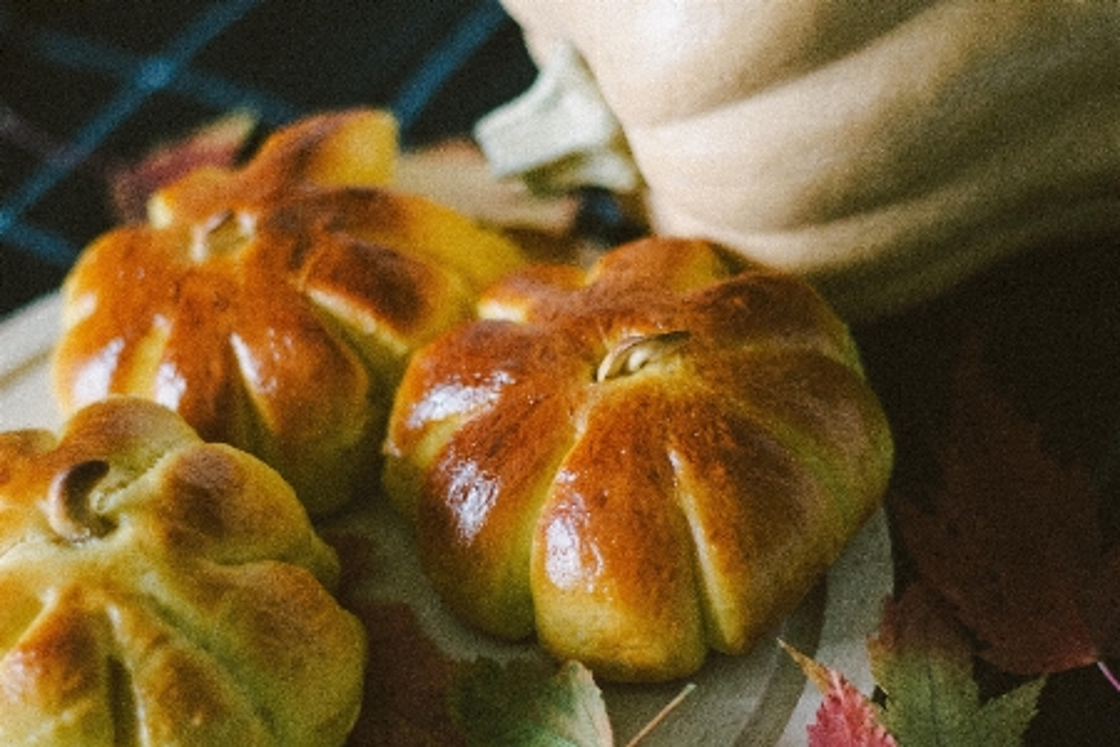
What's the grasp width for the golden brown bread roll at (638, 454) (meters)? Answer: About 0.087 m.
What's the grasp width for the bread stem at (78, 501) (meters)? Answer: About 0.009 m.
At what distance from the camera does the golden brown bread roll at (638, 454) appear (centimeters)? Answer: About 32.0 cm.
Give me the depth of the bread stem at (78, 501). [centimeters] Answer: About 29.9 cm.
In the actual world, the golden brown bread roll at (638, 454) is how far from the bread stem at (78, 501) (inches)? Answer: About 3.7 in.
